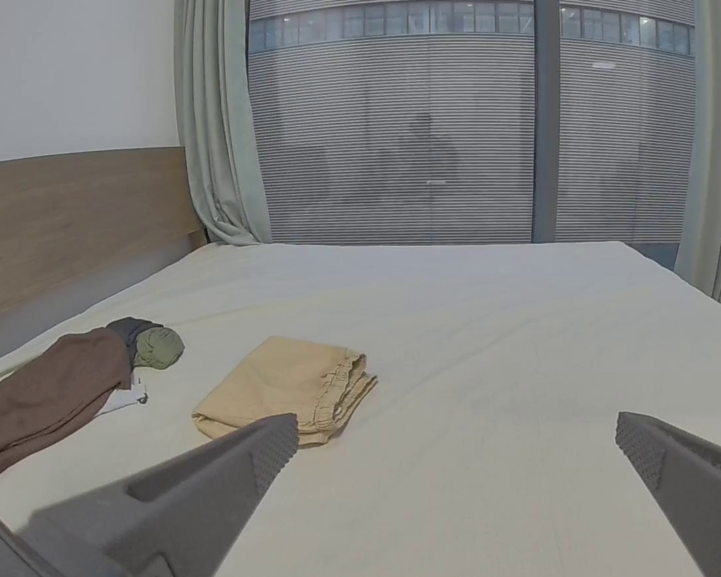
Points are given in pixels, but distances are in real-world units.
The distance of the spot at pixel [301, 494] from the spot at pixel [470, 564] is about 222mm.
The distance between the lens and the spot at pixel [470, 564] is 297mm.
Judging by eye, the spot at pixel [683, 451] is 52mm from the camera.
The spot at pixel [350, 164] is at a depth of 1549mm.
The camera sees the spot at pixel [241, 127] at a depth of 1441mm.
